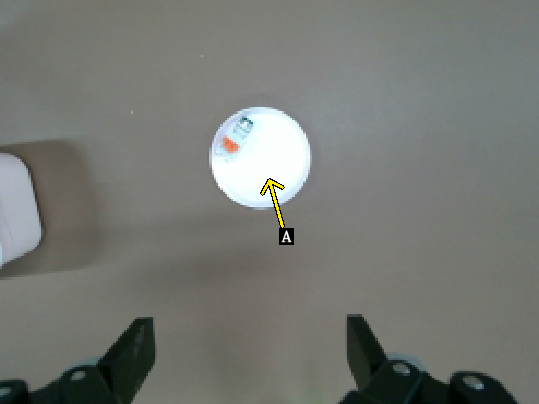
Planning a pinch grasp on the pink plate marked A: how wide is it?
About 7.3 in.
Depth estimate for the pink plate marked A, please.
About 24.4 in.
